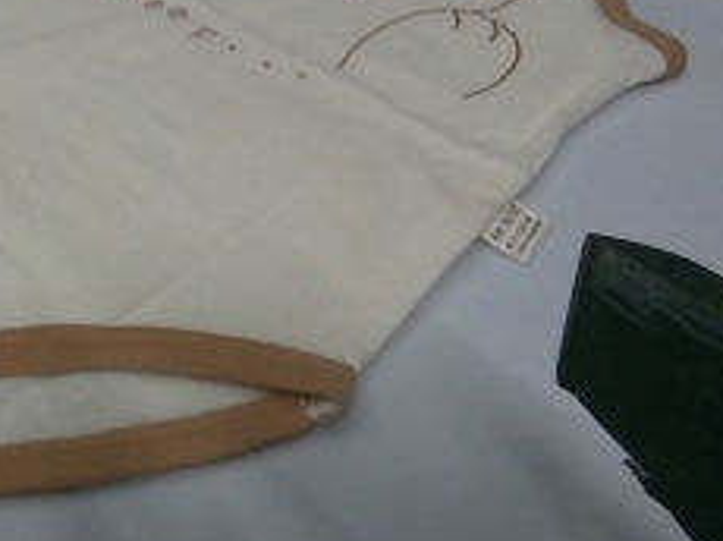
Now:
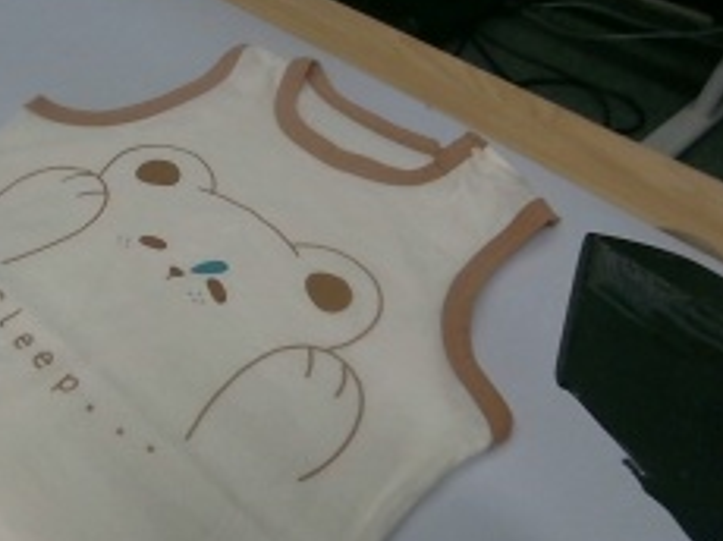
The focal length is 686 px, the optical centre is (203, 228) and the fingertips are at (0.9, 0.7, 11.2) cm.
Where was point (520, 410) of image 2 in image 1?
[692, 50]
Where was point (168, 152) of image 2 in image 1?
out of view
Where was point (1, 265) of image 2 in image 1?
out of view
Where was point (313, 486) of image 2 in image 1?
[480, 100]
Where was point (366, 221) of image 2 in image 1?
out of view
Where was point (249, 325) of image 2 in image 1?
out of view
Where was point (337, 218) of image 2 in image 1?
out of view
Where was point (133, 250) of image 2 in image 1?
out of view
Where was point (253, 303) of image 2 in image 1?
out of view
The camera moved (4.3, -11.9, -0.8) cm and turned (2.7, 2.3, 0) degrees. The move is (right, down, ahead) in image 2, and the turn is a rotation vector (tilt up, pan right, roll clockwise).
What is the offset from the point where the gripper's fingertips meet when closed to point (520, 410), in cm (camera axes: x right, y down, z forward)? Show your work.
Match in image 1: (692, 50)
Lens distortion: small
Without the rotation = (692, 50) rotated by (-2.7, -2.3, 0) degrees = (647, 88)
Shift in y = 88 - 410 = -322 px
Pixels from centre = 88 - 228 = -140 px
Depth = (focal length * move down - pixels from centre * move ahead) / shift = (686 * (-11.9) - (-140) * (-0.8)) / (-322) = (-8163.4 - 112) / (-322) = -8275.4 / (-322) = 25.7 cm
Right of the camera = (x - centre x) * depth / focal length = (520 - 203) * 25.7 / 686 = 11.9 cm
Down from the camera = (y - centre y) * depth / focal length = (410 - 228) * 25.7 / 686 = 6.8 cm
Offset = (right, down, depth) - fingertips = (11.9, 6.8, 25.7) - (0.9, 0.7, 11.2) = (11.0, 6.1, 14.5) cm
If I closed now, would that point be between the fingertips? no
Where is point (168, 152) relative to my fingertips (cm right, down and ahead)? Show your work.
Match in image 1: out of view, so can't triangulate
Estimated depth ≈ 36.7 cm
Right of the camera = (x - centre x) * depth / focal length = (168 - 203) * 36.7 / 686 = -1.9 cm
Down from the camera = (y - centre y) * depth / focal length = (152 - 228) * 36.7 / 686 = -4.1 cm
Offset = (right, down, depth) - fingertips = (-1.9, -4.1, 36.7) - (0.9, 0.7, 11.2) = (-2.8, -4.8, 25.5) cm
If I closed now, would that point be between the fingertips? no
